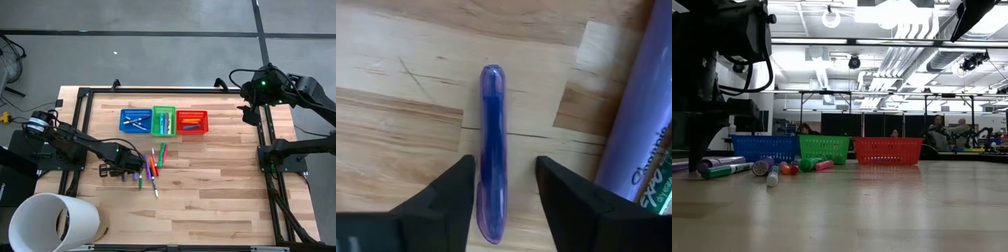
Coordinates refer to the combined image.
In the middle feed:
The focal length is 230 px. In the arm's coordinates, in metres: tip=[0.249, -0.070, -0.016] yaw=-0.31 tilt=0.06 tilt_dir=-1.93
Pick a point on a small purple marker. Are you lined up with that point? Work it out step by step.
Small purple marker: at (491, 146)
Going straight down, the gripper lands at: (509, 167)
Offset right in the picture ≈ -0.008 m
Offset up in the picture ≈ 0.019 m
Picture right, in the arm's axes = (cos(yaw), sin(yaw)) = (cos(-0.31), sin(-0.31)) = (0.952, -0.305)
Picture up, in the arm's axes = (-sin(yaw), cos(yaw)) = (0.305, 0.952)
Move = offset right × picture right + offset up × picture up = -0.008 × (0.952, -0.305) + 0.019 × (0.305, 0.952) = (-0.002, 0.021) m
Target = tip + move = (0.249, -0.070) + (-0.002, 0.021) = (0.247, -0.049) m
Distance to move = √((-0.002)² + 0.021²) = 0.021 m
Lined up (within 0.02 m)? 0.021 ≥ 0.02, so no
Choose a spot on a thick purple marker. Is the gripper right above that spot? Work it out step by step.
Thick purple marker: at (651, 105)
Going straight down, the gripper lands at: (509, 167)
Offset right in the picture ≈ 0.049 m
Offset up in the picture ≈ 0.036 m
Picture right, in the arm's axes = (cos(yaw), sin(yaw)) = (cos(-0.31), sin(-0.31)) = (0.952, -0.305)
Picture up, in the arm's axes = (-sin(yaw), cos(yaw)) = (0.305, 0.952)
Move = offset right × picture right + offset up × picture up = 0.049 × (0.952, -0.305) + 0.036 × (0.305, 0.952) = (0.058, 0.019) m
Target = tip + move = (0.249, -0.070) + (0.058, 0.019) = (0.307, -0.051) m
Distance to move = √(0.058² + 0.019²) = 0.061 m
Lined up (within 0.02 m)? 0.061 ≥ 0.02, so no
